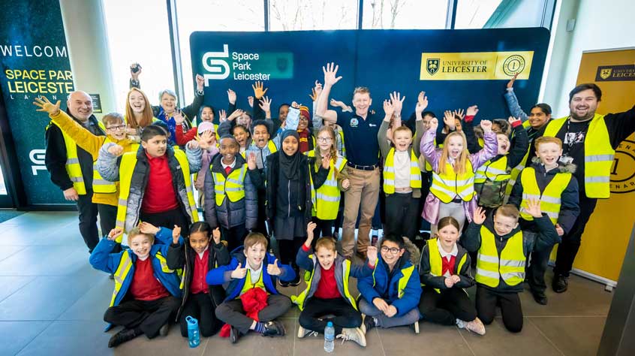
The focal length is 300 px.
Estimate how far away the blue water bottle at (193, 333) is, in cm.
207.8
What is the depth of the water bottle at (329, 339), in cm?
207.2
